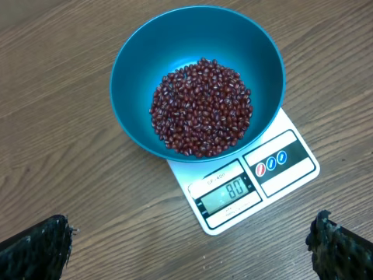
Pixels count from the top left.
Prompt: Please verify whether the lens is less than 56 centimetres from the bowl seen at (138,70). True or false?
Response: true

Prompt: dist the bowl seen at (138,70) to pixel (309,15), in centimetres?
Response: roughly 27.2 centimetres

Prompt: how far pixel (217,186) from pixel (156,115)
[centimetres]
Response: roughly 10.7 centimetres

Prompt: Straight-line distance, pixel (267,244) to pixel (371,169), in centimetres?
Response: roughly 15.2 centimetres

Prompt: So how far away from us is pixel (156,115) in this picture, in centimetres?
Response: roughly 29.4 centimetres

